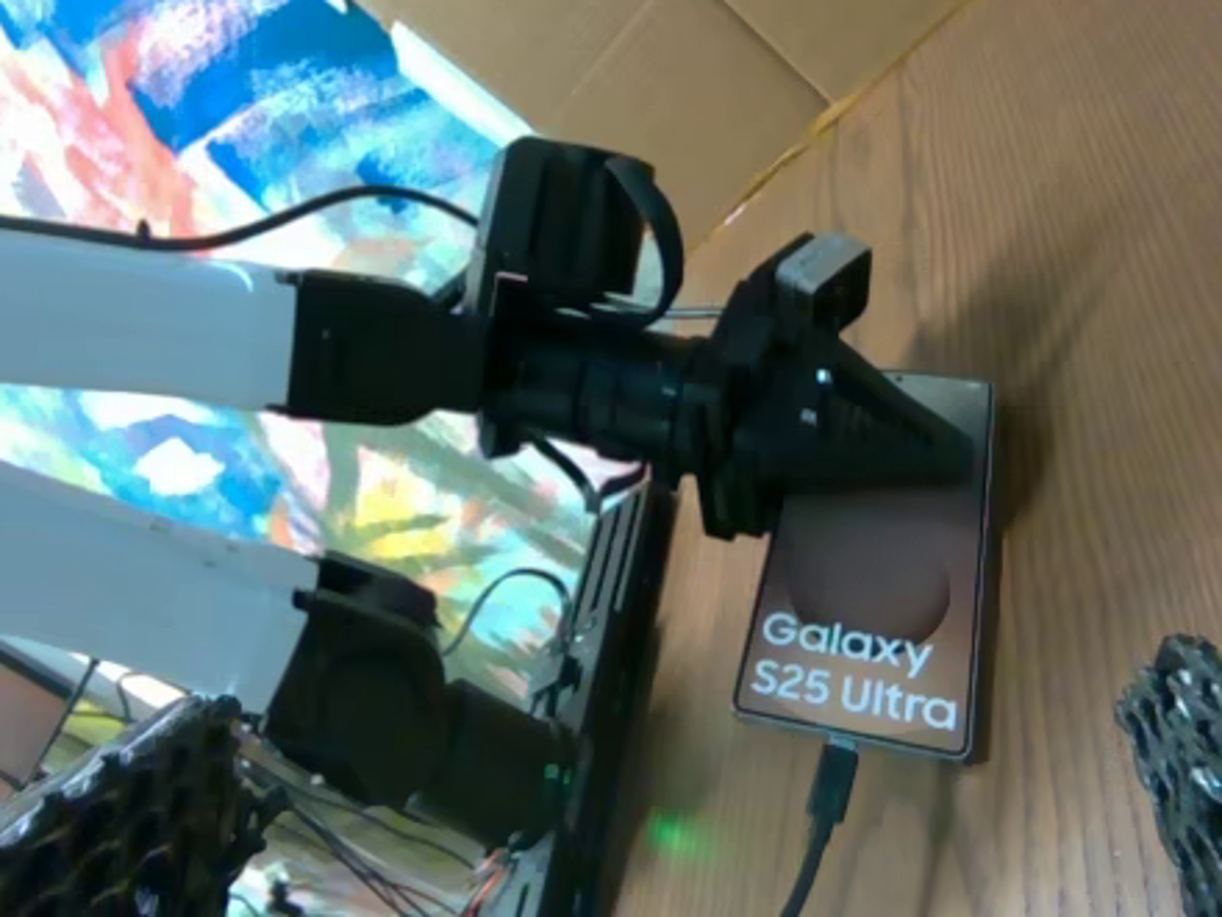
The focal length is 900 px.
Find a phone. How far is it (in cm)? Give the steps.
Pixel: (867, 634)
Opposite edges: (773, 532), (994, 576)
Size in pixels = √((994 - 773)² + (576 - 532)²) = 225 px
True size ≈ 7.9 cm
Distance from the camera = focal length · true size / size in pixels = 900 · 7.9 / 225 = 31.6 cm
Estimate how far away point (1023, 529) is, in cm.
32.3
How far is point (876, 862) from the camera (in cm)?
29.1
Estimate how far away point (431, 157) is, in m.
0.90
